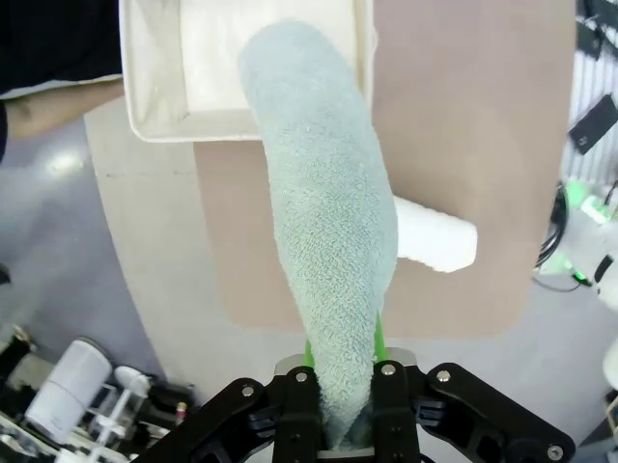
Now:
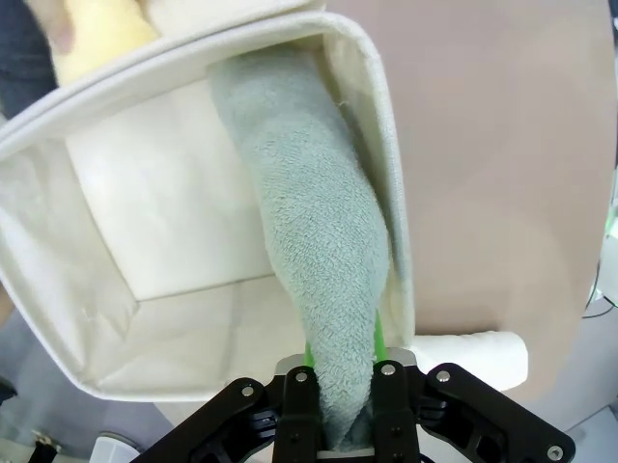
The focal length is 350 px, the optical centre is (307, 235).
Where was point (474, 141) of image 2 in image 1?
[448, 51]
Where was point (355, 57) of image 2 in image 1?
out of view
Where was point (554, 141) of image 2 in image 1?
[514, 70]
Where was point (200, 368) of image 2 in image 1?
[226, 132]
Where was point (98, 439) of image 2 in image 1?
[74, 342]
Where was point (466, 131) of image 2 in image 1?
[444, 43]
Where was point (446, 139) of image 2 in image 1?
[428, 44]
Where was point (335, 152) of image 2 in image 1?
moved
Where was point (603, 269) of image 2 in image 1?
[571, 234]
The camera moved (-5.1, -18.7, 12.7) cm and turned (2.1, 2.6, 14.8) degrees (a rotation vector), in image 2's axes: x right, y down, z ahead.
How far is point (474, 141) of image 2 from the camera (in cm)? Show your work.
Same point in image 1: (448, 51)
Lens distortion: too large to triangulate
Estimated depth ≈ 29.6 cm
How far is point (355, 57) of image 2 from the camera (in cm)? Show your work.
Same point in image 1: out of view, so can't triangulate
Estimated depth ≈ 14.2 cm
